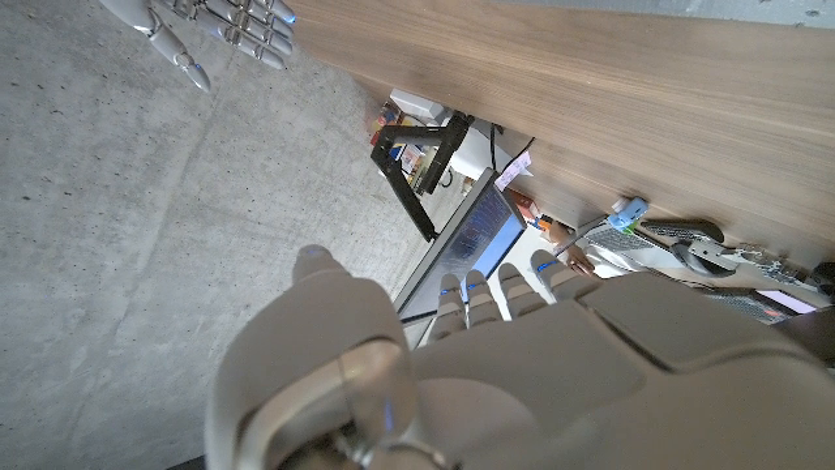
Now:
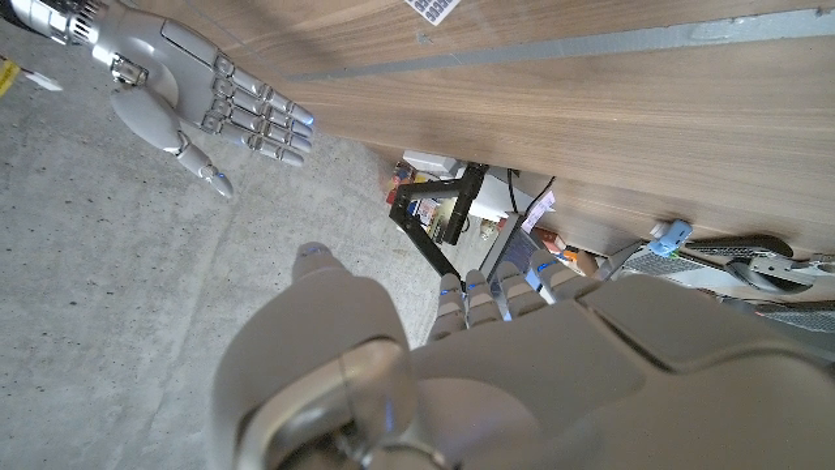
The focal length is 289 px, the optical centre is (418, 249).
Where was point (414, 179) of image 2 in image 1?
[400, 123]
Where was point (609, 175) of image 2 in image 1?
[580, 142]
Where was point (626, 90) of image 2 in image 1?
[601, 53]
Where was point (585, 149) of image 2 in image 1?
[561, 111]
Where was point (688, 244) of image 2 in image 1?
[643, 223]
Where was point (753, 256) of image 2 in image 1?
[692, 239]
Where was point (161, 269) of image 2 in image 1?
[125, 177]
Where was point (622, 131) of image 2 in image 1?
[595, 96]
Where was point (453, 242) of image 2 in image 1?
[430, 190]
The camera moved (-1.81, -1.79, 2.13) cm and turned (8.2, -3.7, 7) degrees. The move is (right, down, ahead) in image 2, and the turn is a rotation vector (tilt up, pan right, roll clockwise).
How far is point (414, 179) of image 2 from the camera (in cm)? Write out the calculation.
Same point in image 1: (400, 123)
Lens distortion: small, but non-square pixels can throw off triangulation
Estimated depth ≈ 104.5 cm
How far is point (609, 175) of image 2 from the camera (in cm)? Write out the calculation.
Same point in image 1: (580, 142)
Lens distortion: small, but non-square pixels can throw off triangulation
Estimated depth ≈ 40.4 cm
